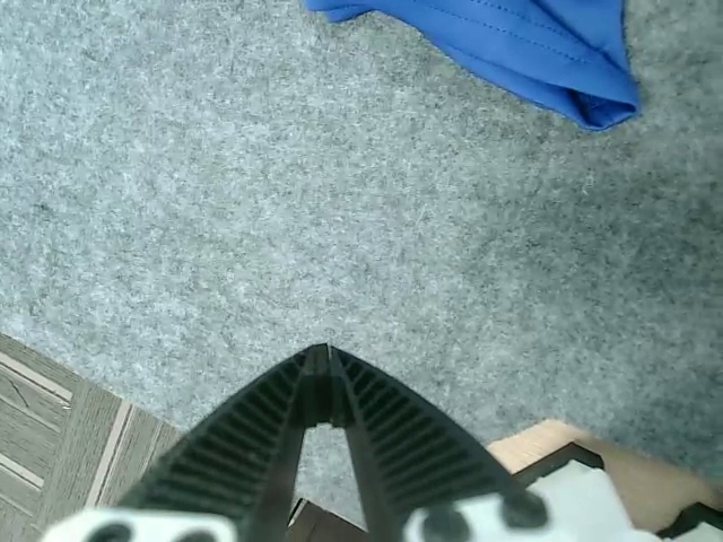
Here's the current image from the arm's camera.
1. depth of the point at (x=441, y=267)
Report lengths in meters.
The depth is 0.224 meters.
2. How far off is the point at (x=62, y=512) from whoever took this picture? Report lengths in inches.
The point at (x=62, y=512) sits about 44.9 inches away.
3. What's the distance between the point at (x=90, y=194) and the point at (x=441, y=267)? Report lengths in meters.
Roughly 0.182 meters in a straight line.
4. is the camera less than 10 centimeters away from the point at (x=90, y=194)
No
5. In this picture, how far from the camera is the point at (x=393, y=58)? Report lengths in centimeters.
I'd say 21.9 centimeters.
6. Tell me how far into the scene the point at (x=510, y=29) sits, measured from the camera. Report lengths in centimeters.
Approximately 18.2 centimeters.
